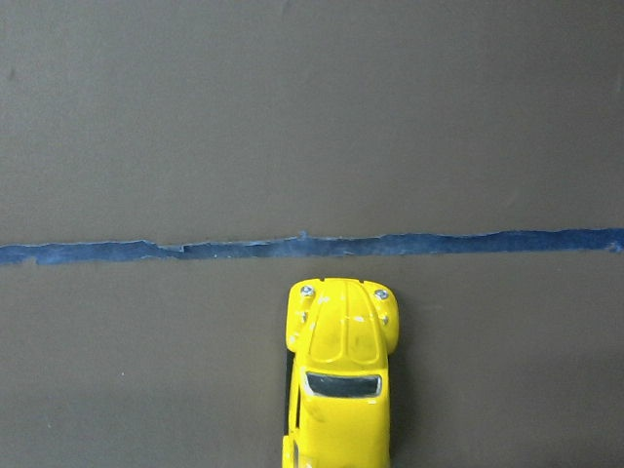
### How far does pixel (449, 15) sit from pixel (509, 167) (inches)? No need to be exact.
3

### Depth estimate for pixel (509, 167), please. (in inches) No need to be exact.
8

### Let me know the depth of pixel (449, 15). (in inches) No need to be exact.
8

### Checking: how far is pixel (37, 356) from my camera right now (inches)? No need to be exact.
8

